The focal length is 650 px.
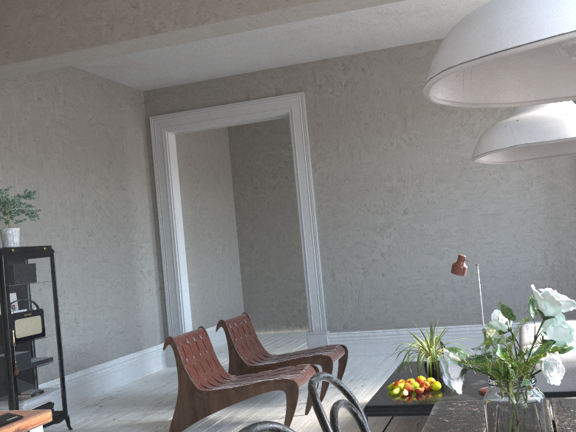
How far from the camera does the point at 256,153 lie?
10046mm

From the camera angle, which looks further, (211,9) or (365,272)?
(365,272)

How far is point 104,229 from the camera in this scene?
7.00 m

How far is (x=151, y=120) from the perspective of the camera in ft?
26.0

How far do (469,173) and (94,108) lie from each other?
3994mm

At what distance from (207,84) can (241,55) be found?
37.9 inches

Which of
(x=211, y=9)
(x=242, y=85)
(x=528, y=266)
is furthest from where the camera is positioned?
(x=242, y=85)

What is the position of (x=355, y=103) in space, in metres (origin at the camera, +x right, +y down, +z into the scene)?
(0.74, -1.23, 7.12)

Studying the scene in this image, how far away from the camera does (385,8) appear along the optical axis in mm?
5794

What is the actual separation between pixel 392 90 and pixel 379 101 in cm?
18

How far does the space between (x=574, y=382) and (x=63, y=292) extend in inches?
182

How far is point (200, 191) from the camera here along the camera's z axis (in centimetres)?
915

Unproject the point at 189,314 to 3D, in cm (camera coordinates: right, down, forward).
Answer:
(-117, 118, 790)

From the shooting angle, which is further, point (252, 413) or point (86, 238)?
point (86, 238)

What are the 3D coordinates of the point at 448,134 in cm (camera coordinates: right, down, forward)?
(168, -86, 678)

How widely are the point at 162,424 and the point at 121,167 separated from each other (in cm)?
327

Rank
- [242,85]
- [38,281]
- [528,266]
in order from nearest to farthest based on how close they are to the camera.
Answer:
[38,281]
[528,266]
[242,85]

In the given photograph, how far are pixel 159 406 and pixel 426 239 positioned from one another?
3135 mm

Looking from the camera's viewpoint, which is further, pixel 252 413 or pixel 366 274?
pixel 366 274

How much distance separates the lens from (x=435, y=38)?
6.81m

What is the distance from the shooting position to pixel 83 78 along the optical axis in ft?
22.8

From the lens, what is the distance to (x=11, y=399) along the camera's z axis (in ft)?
15.6

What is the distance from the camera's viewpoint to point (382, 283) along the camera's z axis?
22.9 ft
